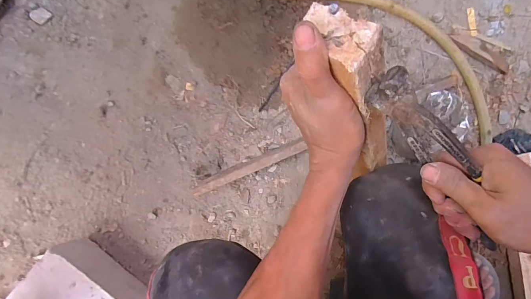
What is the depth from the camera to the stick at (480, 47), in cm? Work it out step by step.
Edge pixels: (449, 33), (509, 63)
True size across the view ~ 13.7 cm
Size in pixels = sqrt((509 - 449)**2 + (63 - 33)**2) = 67 px
Focal length ~ 300 px
Distance from the camera = focal length * true size / size in pixels = 300 * 13.7 / 67 = 61.3 cm
